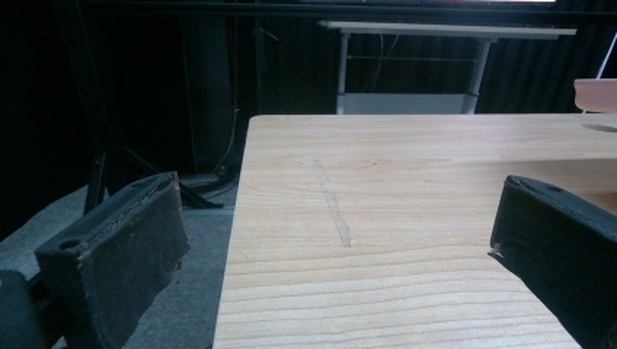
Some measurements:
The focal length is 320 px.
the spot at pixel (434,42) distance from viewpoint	1.24 m.
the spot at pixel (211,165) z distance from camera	1.39 m.
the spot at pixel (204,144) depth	1.34 m.
